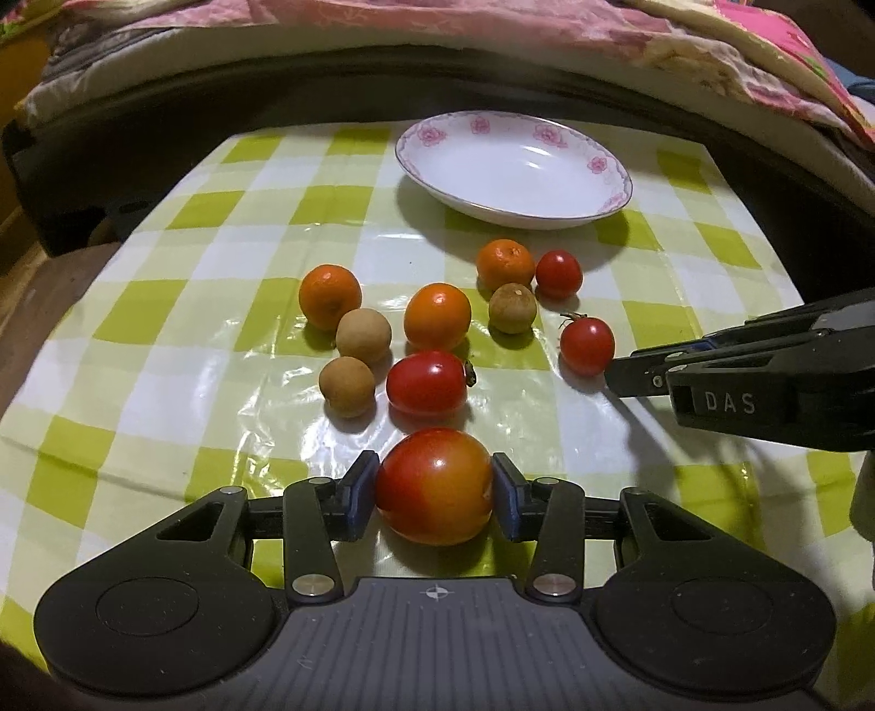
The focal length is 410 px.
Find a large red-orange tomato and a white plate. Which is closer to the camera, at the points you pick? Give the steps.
Large red-orange tomato: pixel (434, 483), depth ≈ 12.0 cm
White plate: pixel (607, 163), depth ≈ 28.5 cm
Comparison: 12.0 < 28.5
Closer to the camera: large red-orange tomato
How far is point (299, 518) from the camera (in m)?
0.083
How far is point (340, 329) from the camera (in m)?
0.184
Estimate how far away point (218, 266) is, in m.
0.233
